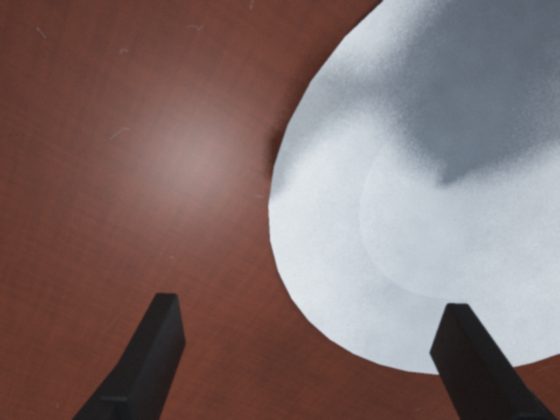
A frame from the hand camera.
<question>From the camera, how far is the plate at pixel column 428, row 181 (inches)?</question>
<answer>6.5 in</answer>
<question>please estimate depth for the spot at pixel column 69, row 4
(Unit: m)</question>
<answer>0.136 m</answer>
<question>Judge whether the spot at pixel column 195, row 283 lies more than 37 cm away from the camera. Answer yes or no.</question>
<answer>no</answer>
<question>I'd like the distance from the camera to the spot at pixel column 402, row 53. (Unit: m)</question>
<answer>0.130 m</answer>
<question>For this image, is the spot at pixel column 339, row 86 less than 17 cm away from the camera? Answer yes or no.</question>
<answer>yes</answer>
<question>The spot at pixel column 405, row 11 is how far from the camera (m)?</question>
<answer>0.120 m</answer>
